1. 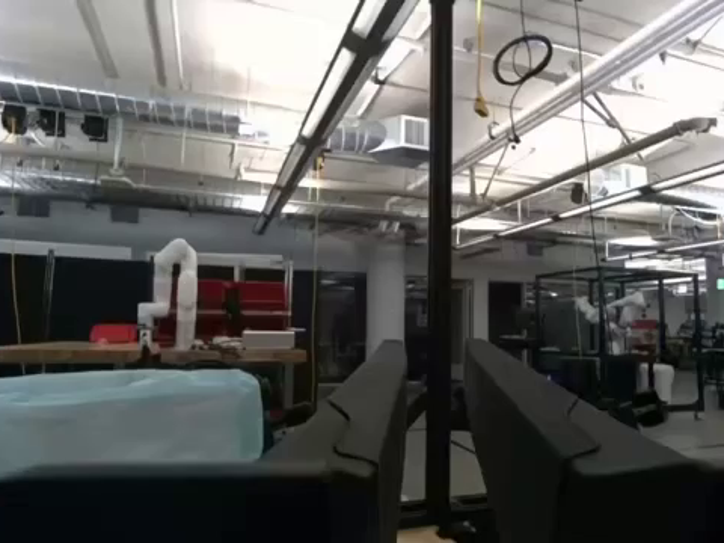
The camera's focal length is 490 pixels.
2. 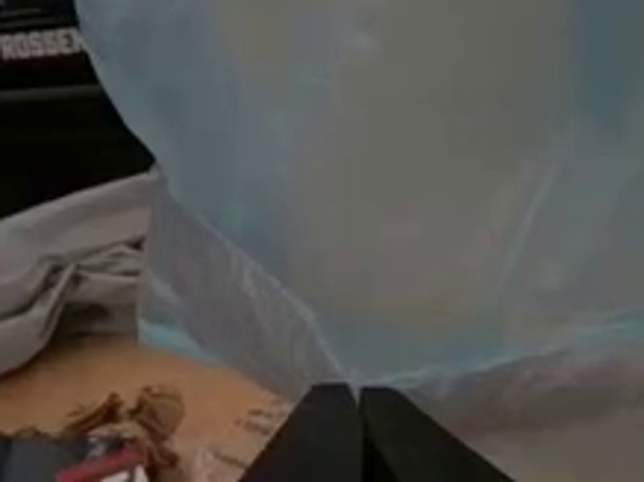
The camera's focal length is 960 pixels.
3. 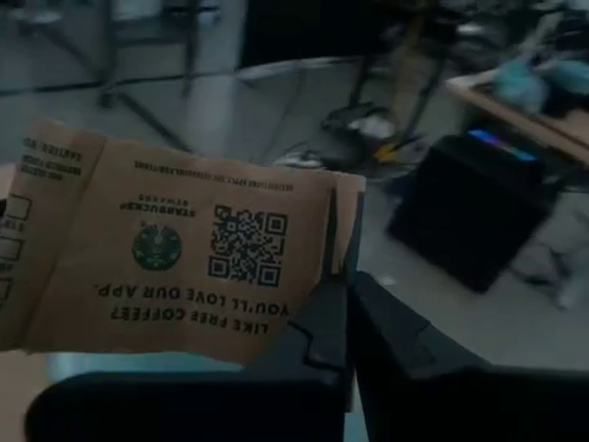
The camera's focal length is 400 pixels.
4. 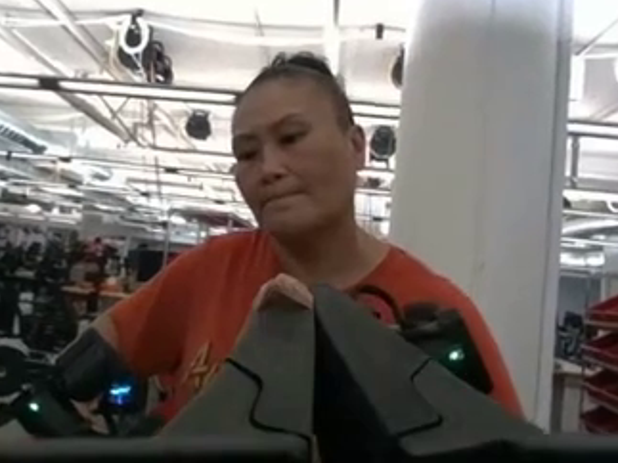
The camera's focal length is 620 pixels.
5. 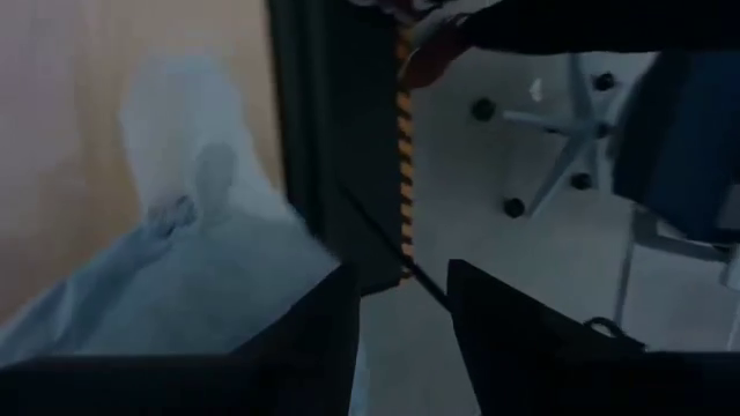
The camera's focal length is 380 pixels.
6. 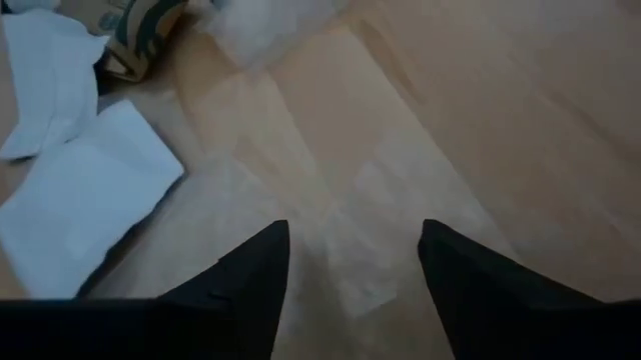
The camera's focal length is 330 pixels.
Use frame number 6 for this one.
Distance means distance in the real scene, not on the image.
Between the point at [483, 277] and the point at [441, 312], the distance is 0.03 m.
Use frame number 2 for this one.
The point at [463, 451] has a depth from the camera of 0.09 m.
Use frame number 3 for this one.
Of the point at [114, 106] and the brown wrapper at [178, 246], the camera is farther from the point at [114, 106].
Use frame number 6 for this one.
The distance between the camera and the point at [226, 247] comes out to 0.13 m.
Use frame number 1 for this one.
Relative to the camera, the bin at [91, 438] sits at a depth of 0.36 m.
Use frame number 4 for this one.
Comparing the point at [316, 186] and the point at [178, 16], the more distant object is the point at [178, 16].
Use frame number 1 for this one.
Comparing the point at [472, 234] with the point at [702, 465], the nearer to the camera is the point at [702, 465].
